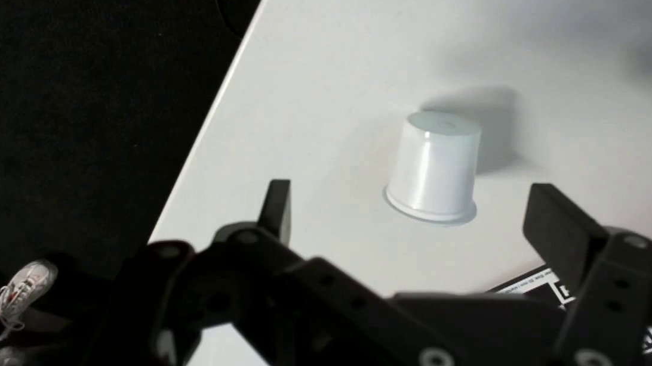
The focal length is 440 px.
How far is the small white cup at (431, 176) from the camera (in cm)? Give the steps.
Physical span ≈ 5.8 cm
Endpoints: (429, 221), (436, 111)
Span in the image = sqrt((436 - 429)^2 + (221 - 111)^2) = 110 px
Depth = focal length * physical span / span in the image = 440 * 5.8 / 110 = 23.2 cm
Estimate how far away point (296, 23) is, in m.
0.21
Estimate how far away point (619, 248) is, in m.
0.11
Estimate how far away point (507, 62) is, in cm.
22.2
